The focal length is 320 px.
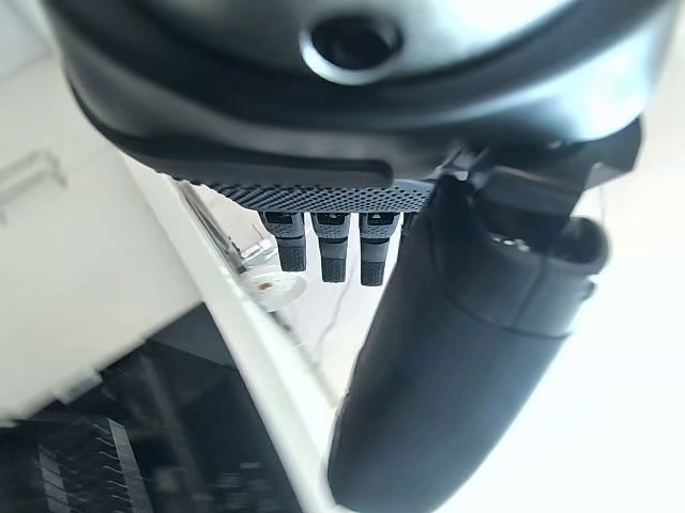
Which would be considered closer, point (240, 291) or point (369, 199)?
point (369, 199)

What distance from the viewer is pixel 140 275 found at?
47.9 centimetres

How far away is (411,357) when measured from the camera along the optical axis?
0.069m

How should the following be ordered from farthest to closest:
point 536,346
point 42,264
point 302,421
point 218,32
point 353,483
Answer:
point 42,264, point 302,421, point 353,483, point 536,346, point 218,32

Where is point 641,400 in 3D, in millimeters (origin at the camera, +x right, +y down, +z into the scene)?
(705, 322, 800)

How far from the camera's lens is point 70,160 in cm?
56.8

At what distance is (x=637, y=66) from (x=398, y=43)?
0.101 ft

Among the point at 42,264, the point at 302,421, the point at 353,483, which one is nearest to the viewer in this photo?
the point at 353,483

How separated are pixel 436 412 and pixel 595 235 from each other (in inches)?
1.84

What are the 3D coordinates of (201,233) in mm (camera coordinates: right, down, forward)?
(-222, -53, 464)

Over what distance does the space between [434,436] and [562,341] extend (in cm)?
3.5

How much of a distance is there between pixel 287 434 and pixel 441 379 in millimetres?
345

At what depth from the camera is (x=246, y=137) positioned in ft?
0.161

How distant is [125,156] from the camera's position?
0.542 meters

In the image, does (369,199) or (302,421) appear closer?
(369,199)

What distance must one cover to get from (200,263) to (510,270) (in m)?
0.451

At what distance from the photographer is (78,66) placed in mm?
43

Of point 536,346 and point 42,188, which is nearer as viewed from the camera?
point 536,346

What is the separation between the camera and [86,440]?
422 mm

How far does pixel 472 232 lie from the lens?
5.5cm

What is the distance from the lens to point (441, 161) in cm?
5.3

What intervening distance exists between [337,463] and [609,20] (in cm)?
10.3

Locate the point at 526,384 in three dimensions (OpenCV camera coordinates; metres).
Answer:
(0.034, 0.023, 0.065)
